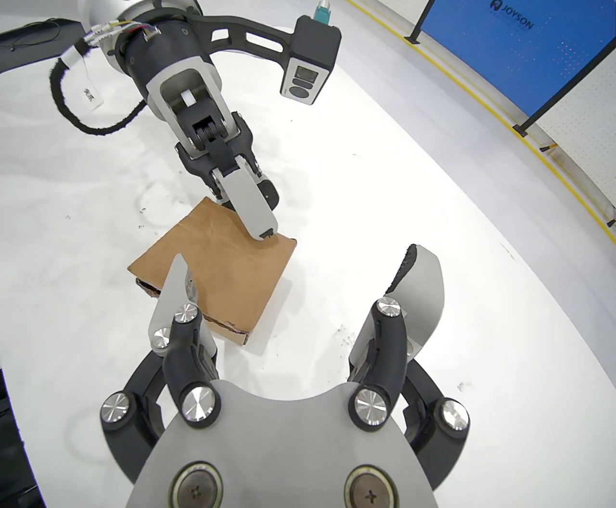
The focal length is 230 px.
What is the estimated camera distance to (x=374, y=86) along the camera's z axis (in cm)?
164.5

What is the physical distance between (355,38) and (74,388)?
2.649m

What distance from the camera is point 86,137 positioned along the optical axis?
28.5 cm

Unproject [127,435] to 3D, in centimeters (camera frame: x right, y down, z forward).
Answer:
(-4.5, 5.1, 6.2)

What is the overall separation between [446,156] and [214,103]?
1746mm

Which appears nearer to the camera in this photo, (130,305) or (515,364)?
(130,305)

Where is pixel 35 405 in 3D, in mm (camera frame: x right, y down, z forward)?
(-201, 124, 170)

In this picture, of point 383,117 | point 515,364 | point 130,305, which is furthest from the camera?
point 383,117

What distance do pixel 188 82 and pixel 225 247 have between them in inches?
4.32

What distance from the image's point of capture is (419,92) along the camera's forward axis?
5.748 ft

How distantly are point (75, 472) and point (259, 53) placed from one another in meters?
0.365

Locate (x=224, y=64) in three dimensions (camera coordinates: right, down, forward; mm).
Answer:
(-120, -314, 403)

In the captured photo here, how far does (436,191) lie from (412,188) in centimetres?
4.5

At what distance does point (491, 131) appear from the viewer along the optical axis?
1749 millimetres

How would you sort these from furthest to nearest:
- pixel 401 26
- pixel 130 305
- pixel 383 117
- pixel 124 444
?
1. pixel 401 26
2. pixel 383 117
3. pixel 130 305
4. pixel 124 444

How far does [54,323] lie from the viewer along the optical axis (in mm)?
198

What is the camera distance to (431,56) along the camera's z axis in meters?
2.072

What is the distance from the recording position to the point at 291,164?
1.079 feet

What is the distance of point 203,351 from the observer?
0.085m

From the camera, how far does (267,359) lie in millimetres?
218

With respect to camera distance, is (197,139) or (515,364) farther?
(515,364)

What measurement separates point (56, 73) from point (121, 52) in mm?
46

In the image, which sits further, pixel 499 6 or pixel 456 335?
pixel 499 6
